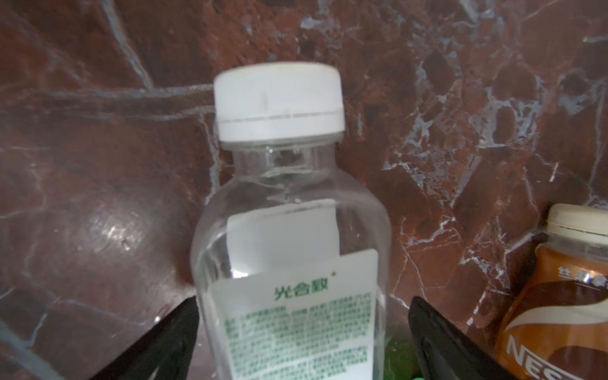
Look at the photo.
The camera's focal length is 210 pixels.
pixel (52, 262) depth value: 8.8 cm.
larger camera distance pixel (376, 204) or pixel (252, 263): Pixel (376, 204).
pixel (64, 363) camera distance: 9.9 cm.
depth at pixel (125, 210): 8.9 cm.
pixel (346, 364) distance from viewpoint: 8.2 cm.
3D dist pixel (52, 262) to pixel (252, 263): 9.3 cm.
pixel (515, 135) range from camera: 12.5 cm.
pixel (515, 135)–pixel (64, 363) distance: 26.0 cm.
